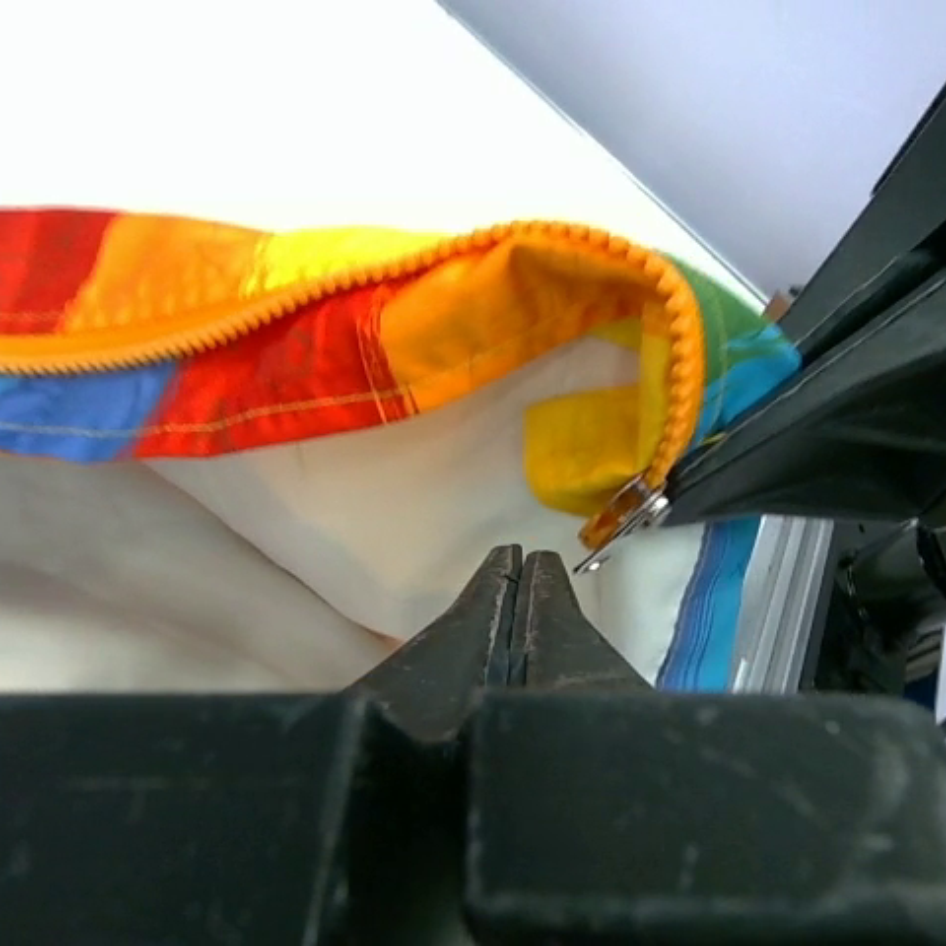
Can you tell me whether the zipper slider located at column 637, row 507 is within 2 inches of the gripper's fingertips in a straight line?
Yes.
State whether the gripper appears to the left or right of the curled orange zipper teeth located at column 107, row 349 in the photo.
Right.
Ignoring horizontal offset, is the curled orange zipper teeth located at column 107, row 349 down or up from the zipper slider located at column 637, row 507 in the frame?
Up.
